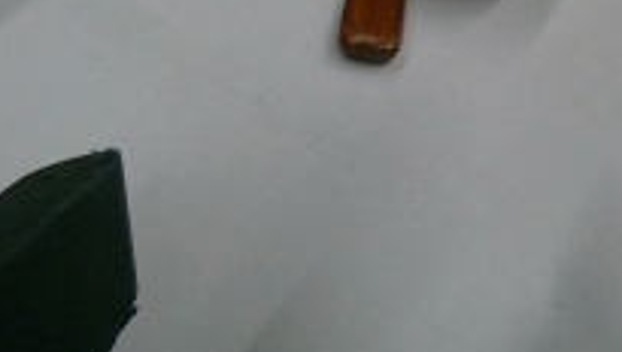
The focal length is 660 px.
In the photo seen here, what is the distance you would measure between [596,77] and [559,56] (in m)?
0.011

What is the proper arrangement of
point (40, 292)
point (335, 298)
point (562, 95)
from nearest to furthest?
1. point (40, 292)
2. point (335, 298)
3. point (562, 95)

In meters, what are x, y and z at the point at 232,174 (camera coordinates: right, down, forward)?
(-0.017, -0.001, 0.148)

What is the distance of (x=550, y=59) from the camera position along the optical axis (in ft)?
0.549

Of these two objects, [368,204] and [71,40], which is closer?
[368,204]

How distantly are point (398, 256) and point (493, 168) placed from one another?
0.032 meters

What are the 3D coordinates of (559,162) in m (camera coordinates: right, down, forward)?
(0.058, -0.003, 0.149)

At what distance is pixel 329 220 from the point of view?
14.1 centimetres

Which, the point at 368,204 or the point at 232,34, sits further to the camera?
the point at 232,34

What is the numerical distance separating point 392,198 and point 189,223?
0.141 ft

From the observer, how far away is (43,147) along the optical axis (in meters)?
0.152

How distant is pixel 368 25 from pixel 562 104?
5.3cm

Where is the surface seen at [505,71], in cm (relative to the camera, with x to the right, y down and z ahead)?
(5.0, -2.7, 16.4)

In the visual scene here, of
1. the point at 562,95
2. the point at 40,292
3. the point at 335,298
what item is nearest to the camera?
the point at 40,292

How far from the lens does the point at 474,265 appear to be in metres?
0.135

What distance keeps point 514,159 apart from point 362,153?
1.39 inches

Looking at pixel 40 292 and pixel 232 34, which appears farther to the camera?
pixel 232 34

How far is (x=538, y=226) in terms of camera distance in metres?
0.140

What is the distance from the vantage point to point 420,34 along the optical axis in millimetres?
172

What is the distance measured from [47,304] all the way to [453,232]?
8.7 cm

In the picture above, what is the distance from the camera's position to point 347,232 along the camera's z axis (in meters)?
0.140

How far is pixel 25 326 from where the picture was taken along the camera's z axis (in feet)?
0.237

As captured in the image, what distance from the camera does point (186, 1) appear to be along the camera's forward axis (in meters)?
0.178
